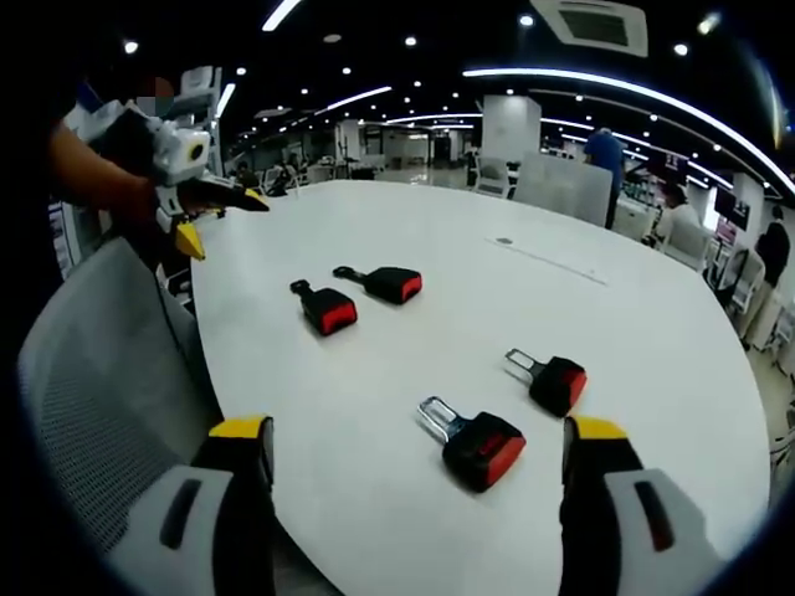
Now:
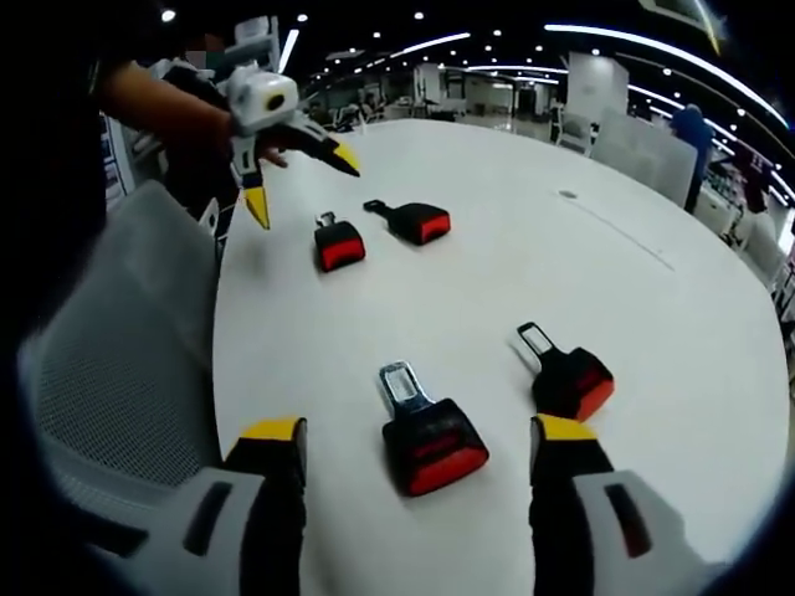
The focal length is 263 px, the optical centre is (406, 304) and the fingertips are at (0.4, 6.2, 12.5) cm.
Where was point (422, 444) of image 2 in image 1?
[482, 446]
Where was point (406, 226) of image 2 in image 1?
[387, 289]
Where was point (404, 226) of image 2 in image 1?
[384, 289]
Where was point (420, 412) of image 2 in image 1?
[467, 427]
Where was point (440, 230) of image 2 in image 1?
[415, 289]
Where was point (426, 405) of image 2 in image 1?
[465, 422]
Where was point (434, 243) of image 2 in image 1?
[411, 301]
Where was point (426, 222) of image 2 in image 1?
[404, 284]
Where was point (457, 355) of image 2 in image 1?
[467, 384]
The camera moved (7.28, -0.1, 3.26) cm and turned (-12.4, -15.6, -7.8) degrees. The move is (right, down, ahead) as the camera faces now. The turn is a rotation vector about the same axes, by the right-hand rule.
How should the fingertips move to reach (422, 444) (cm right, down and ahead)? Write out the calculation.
In image 1: (482, 446)
Lens distortion: significant, but it mostly cancels in the depth
With the camera's turn undone = (482, 446) rotated by (12.4, 15.6, 7.8) degrees = (539, 404)
Parallax in x = 539 − 422 = 117 px
Pixels from centre = 539 − 406 = 133 px
Depth = (focal length × move right − pixels from centre × move ahead) / parallax = (263 × 7.28 − 133 × 3.26) / 117 = (1914.64 − 433.58) / 117 = 1481.06 / 117 = 12.7 cm
Right of the camera ≈ 0.9 cm
Down from the camera ≈ 7.6 cm
Offset = (right, down, depth) − fingertips = (0.9, 7.6, 12.7) − (0.4, 6.2, 12.5) = (0.5, 1.4, 0.2) cm
Between the fingers? maybe
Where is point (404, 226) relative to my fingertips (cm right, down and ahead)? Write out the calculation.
In image 1: (384, 289)
Lens distortion: small
With the camera's turn undone = (384, 289) rotated by (12.4, 15.6, 7.8) degrees = (463, 231)
Parallax in x = 463 − 404 = 59 px
Pixels from centre = 463 − 406 = 57 px
Depth = (focal length × move right − pixels from centre × move ahead) / parallax = (263 × 7.28 − 57 × 3.26) / 59 = (1914.64 − 185.82) / 59 = 1728.82 / 59 = 29.3 cm
Right of the camera ≈ -0.2 cm
Down from the camera ≈ -9.0 cm
Offset = (right, down, depth) − fingertips = (-0.2, -9.0, 29.3) − (0.4, 6.2, 12.5) = (-0.6, -15.2, 16.8) cm
Between the fingers? no
